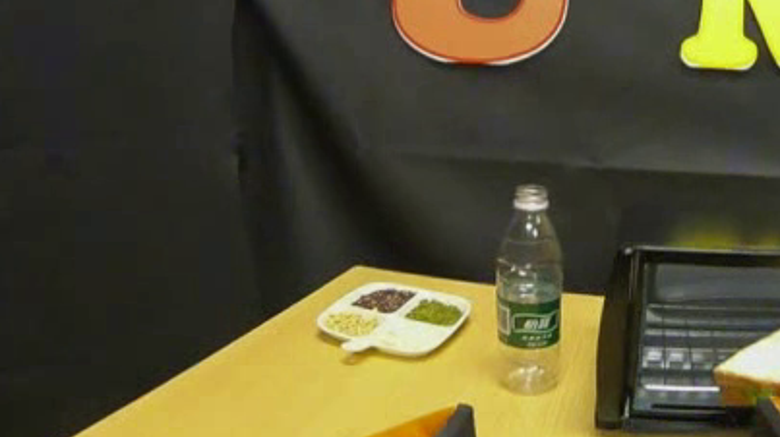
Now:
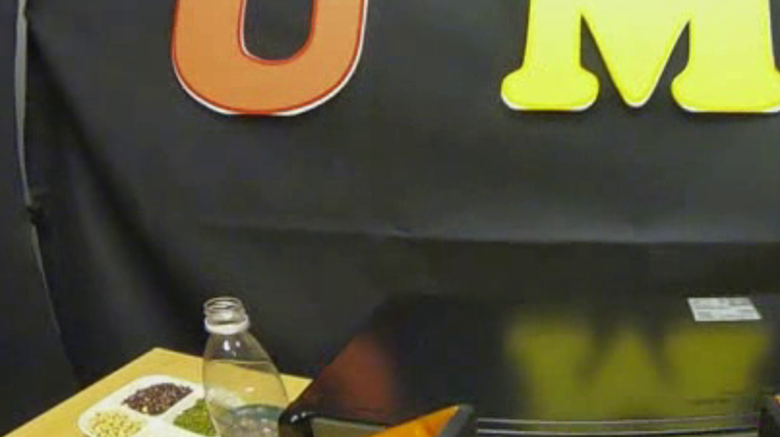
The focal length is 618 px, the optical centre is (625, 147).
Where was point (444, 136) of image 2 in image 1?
[631, 86]
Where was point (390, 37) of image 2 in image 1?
[588, 5]
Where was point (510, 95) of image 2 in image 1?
[687, 56]
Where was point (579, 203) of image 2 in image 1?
[741, 144]
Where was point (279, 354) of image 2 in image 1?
[472, 267]
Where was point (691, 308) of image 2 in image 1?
out of view
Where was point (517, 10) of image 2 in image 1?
out of view
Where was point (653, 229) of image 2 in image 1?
out of view
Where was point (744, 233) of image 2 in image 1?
out of view
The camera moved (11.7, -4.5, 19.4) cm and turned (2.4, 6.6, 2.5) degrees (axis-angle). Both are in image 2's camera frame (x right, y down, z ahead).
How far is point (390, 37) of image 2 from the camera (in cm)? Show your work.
Same point in image 1: (588, 5)
Lens distortion: too large to triangulate
Depth ≈ 68.2 cm
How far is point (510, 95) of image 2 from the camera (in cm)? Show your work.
Same point in image 1: (687, 56)
Lens distortion: too large to triangulate
Depth ≈ 70.4 cm
